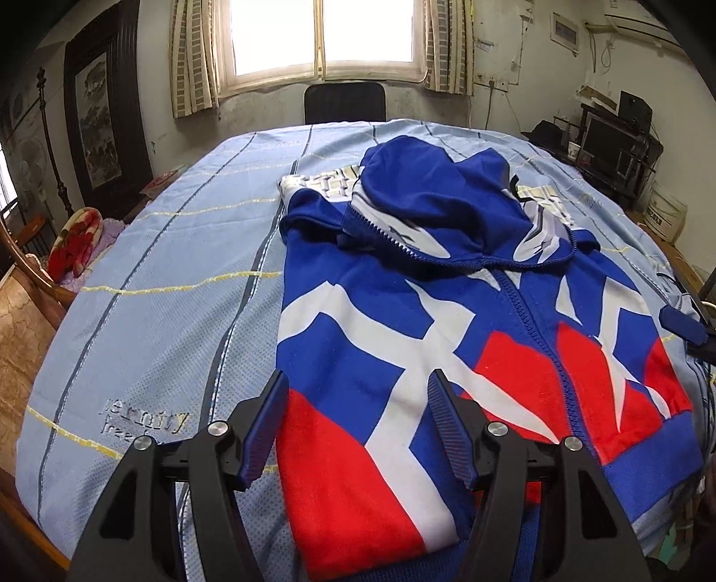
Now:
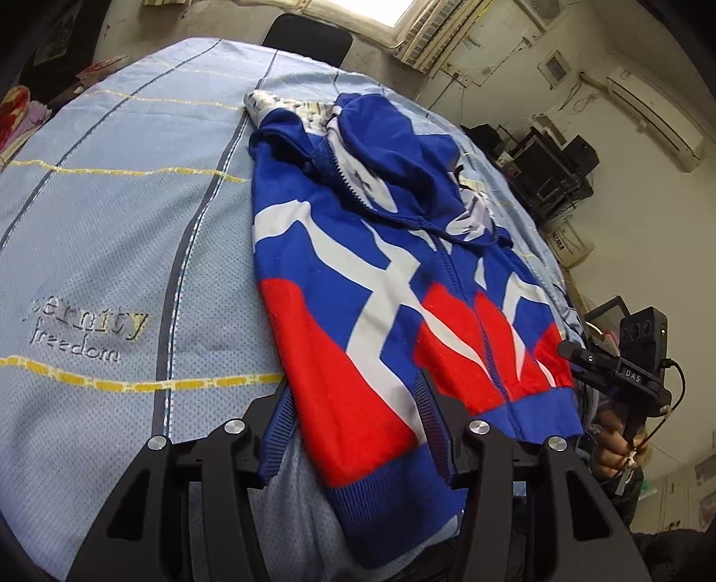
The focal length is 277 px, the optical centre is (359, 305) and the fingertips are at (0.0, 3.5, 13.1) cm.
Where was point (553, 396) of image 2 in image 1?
[668, 433]
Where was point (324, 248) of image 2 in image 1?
[356, 328]
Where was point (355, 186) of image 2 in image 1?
[401, 242]
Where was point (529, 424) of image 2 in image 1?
[629, 486]
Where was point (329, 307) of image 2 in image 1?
[352, 398]
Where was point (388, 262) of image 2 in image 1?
[429, 326]
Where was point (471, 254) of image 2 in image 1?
[549, 276]
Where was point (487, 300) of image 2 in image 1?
[573, 331]
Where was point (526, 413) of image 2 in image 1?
[625, 473]
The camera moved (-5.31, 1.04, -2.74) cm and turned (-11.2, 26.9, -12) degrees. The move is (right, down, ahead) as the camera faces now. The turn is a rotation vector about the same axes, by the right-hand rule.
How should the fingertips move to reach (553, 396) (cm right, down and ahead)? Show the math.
In image 1: (668, 433)
Lens distortion: too large to triangulate
Estimated depth ≈ 19.2 cm
Right of the camera ≈ 17.4 cm
Down from the camera ≈ 8.1 cm
From the fingertips = (right, down, depth) − fingertips = (17.4, 8.1, 19.2) − (0.0, 3.5, 13.1) = (17.4, 4.6, 6.1) cm
If I closed now, would that point be between the fingertips? no
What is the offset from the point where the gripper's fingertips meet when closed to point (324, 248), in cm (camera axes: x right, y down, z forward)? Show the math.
In image 1: (356, 328)
Lens distortion: small
Corrected for the turn = (356, 328) rotated by (11.2, -26.9, 12) degrees = (216, 256)
Parallax in x = 216 − 324 = -108 px
Pixels from centre = 216 − 359 = -143 px
Depth = (focal length × move right − pixels from centre × move ahead) ÷ parallax = (277 × (-5.31) − (-143) × (-2.74)) ÷ (-108) = (-1470.87 − 391.82) ÷ (-108) = -1862.69 ÷ (-108) = 17.2 cm
Right of the camera = (x − centre x) × depth ÷ focal length = (324 − 359) × 17.2 ÷ 277 = -2.2 cm
Down from the camera = (y − centre y) × depth ÷ focal length = (248 − 305) × 17.2 ÷ 277 = -3.5 cm
From the fingertips = (right, down, depth) − fingertips = (-2.2, -3.5, 17.2) − (0.0, 3.5, 13.1) = (-2.2, -7.0, 4.1) cm
If I closed now, would that point be between the fingertips? no
